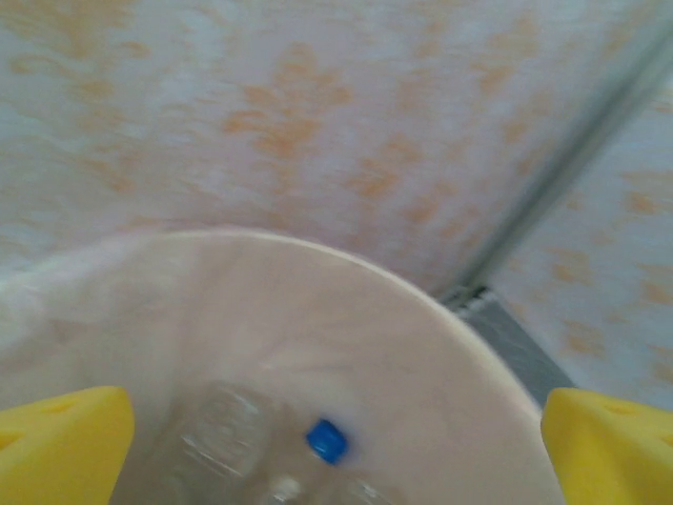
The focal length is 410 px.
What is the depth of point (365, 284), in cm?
19.5
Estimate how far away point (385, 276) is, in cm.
18.8
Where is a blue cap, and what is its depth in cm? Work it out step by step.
Position in the image: (326, 440)
Opposite edges: (312, 426), (342, 456)
Apparent span = sqrt((342 - 312)^2 + (456 - 426)^2) = 42 px
Physical span: about 3.0 cm
Depth = focal length * physical span / apparent span = 410 * 3.0 / 42 = 29.3 cm
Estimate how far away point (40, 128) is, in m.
0.121
